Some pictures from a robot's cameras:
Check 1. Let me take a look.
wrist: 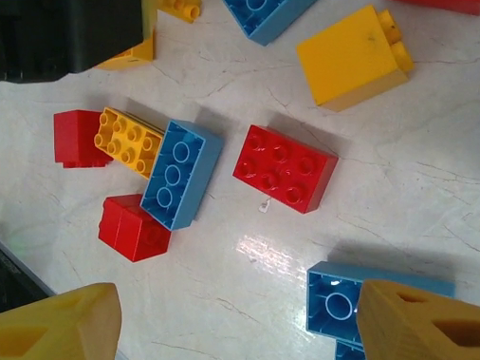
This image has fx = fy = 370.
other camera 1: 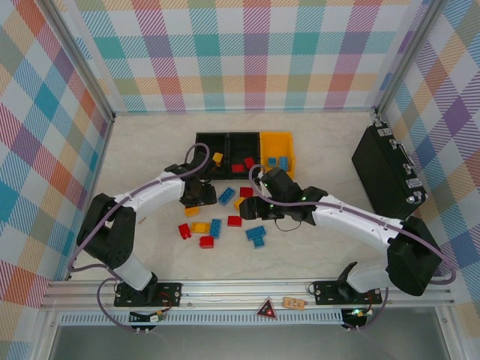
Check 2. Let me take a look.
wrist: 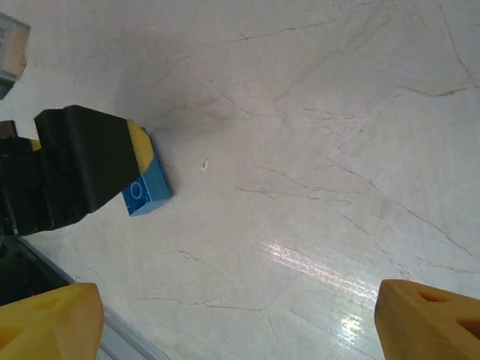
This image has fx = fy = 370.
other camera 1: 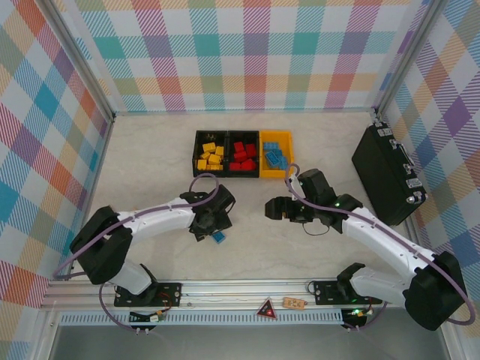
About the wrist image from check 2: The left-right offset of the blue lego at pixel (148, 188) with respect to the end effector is 64mm left.
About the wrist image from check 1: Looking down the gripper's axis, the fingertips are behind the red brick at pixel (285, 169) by 107mm.
